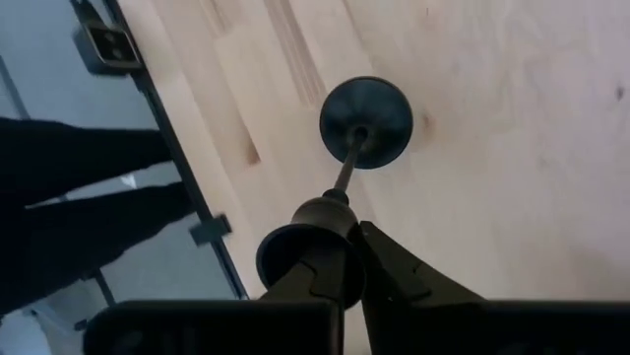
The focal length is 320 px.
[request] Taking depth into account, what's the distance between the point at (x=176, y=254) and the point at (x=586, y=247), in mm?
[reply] 1697 mm
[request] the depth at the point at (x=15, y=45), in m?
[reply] 1.606 m
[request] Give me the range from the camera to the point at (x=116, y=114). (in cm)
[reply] 147.6 cm
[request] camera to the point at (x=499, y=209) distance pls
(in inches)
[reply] 10.8 in
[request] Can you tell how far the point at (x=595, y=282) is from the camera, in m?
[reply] 0.262 m
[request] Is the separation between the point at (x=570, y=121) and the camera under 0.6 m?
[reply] yes
